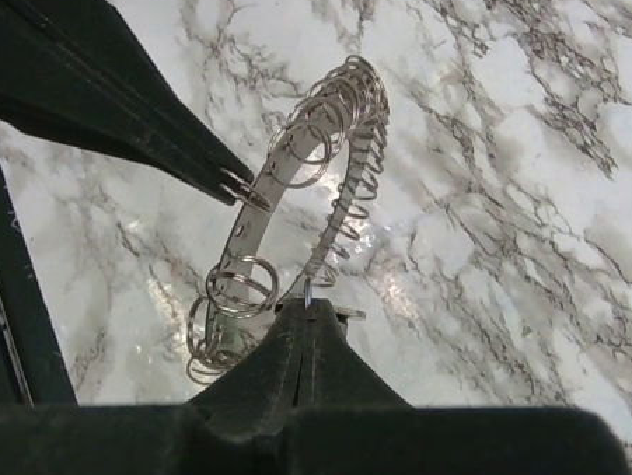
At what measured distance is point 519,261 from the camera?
1.138 ft

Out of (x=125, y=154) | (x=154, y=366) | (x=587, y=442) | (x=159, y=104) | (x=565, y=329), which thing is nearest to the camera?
(x=587, y=442)

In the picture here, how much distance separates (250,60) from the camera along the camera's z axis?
0.413m

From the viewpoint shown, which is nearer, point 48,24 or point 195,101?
point 48,24

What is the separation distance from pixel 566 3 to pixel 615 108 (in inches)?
3.55

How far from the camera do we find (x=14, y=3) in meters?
0.122

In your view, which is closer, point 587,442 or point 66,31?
point 587,442

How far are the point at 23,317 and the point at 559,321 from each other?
13.97 inches

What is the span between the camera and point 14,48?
0.406 feet

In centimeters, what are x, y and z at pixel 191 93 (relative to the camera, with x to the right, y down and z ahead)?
(-9.3, -10.7, 41.1)

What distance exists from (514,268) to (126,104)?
273 millimetres

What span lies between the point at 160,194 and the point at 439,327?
0.694 ft

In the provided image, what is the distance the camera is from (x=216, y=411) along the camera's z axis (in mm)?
75

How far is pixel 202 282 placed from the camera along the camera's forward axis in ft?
1.210

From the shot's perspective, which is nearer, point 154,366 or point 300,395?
point 300,395

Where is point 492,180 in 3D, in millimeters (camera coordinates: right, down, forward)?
(118, -38, 364)

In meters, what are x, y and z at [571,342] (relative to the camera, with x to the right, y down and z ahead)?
(0.155, 0.064, 0.329)

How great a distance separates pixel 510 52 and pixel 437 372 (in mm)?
231

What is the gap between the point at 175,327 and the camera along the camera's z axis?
14.28 inches

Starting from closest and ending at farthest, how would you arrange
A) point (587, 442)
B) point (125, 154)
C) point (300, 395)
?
point (587, 442) → point (300, 395) → point (125, 154)

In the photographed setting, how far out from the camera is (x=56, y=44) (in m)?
0.131

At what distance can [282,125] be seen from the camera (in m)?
0.395

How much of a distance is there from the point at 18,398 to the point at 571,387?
0.352m
